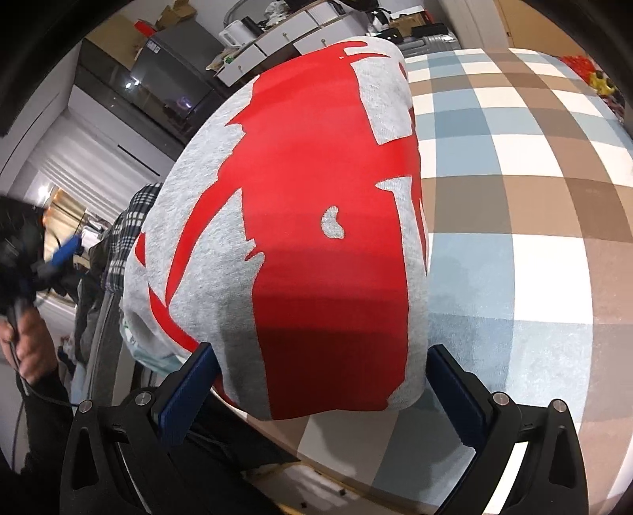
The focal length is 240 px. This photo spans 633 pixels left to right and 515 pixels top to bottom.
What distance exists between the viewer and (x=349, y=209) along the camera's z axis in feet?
0.269

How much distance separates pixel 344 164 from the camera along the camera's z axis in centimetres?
8.3

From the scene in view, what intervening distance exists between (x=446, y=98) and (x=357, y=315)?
29.0 centimetres

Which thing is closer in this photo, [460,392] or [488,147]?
[460,392]

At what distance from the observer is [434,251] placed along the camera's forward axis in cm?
15.1

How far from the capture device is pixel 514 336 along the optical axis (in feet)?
0.329

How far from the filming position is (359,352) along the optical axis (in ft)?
0.277

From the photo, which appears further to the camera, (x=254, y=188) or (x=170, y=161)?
(x=170, y=161)

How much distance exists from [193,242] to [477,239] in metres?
0.163

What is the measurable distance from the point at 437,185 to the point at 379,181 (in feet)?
0.396

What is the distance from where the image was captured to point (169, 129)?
170.5 cm

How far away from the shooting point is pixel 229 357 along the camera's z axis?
94mm

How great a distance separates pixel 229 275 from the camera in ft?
0.290

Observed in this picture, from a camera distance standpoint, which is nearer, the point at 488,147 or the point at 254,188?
the point at 254,188

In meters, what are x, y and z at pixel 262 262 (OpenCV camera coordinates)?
(-0.022, -0.004, 0.086)

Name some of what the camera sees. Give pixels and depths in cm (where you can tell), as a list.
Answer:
- folded grey garment (300, 221): 8.4 cm
- table (533, 197)
- dark cabinet (170, 75)
- dark checked garment (126, 237): 29.7 cm

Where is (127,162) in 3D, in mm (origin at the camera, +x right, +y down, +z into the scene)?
(-2332, -1323, 1974)

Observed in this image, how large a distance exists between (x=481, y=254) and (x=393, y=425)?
0.120 m
